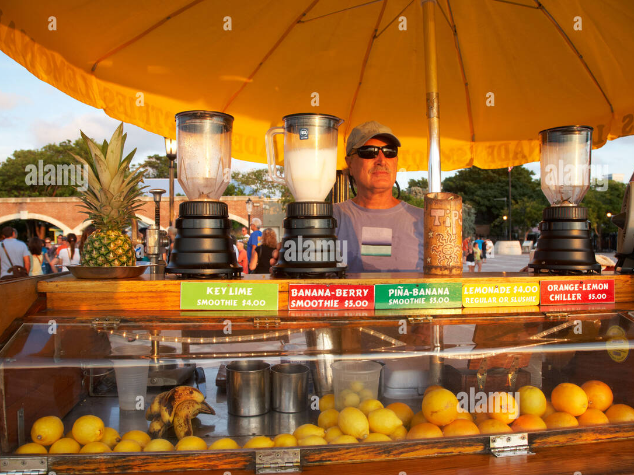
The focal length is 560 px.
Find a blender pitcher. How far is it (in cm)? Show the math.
Location: (306, 154)
Endpoints: (305, 201), (307, 112)
Apparent span = sqrt((307 - 305)**2 + (201 - 112)**2) = 89 px
Physical span ~ 20.9 cm
Distance from the camera = focal length * physical span / apparent span = 560 * 20.9 / 89 = 131.5 cm
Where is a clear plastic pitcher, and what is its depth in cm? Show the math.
Location: (204, 153)
Endpoints: (202, 110), (204, 198)
Apparent span = sqrt((204 - 202)**2 + (198 - 110)**2) = 88 px
Physical span ~ 21.1 cm
Distance from the camera = focal length * physical span / apparent span = 560 * 21.1 / 88 = 134.3 cm
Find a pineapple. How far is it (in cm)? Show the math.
Location: (110, 202)
Endpoints: (108, 265), (119, 124)
Apparent span = sqrt((119 - 108)**2 + (265 - 124)**2) = 141 px
Physical span ~ 33.0 cm
Distance from the camera = focal length * physical span / apparent span = 560 * 33.0 / 141 = 131.1 cm
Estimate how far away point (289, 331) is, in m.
1.21
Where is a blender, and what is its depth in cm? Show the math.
Location: (204, 196)
Endpoints: (204, 111), (204, 277)
Apparent span = 277 - 111 = 166 px
Physical span ~ 38.8 cm
Distance from the camera = focal length * physical span / apparent span = 560 * 38.8 / 166 = 130.9 cm
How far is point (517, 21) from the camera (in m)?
1.87
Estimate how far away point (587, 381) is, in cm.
136.2
